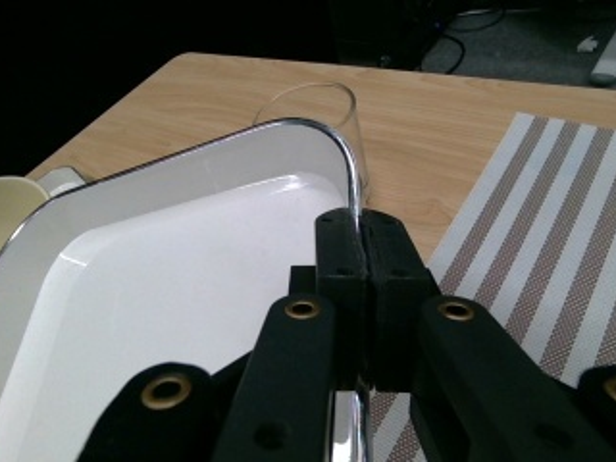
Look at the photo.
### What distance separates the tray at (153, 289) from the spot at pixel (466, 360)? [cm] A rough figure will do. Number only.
12

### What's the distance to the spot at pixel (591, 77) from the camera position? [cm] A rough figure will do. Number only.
123

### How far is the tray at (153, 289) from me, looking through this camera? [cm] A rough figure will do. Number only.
14

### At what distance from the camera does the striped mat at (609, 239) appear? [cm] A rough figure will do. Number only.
25

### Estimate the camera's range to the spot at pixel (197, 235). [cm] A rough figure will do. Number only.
15

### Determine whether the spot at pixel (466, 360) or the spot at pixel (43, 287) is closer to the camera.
spot at pixel (466, 360)

